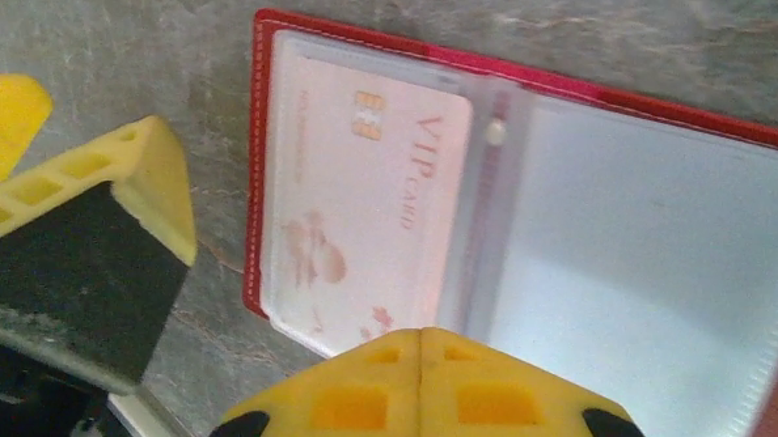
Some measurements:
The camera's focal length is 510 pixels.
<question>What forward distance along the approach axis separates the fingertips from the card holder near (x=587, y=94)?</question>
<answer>About 0.035 metres</answer>
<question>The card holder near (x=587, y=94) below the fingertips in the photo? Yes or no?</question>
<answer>No</answer>
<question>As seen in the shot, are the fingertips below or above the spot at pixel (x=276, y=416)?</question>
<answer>Above</answer>
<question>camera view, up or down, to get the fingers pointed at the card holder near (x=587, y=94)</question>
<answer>Up</answer>
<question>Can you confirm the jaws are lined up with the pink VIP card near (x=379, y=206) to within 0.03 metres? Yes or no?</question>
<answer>Yes</answer>
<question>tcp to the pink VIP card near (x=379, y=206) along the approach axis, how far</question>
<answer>About 0.051 metres</answer>
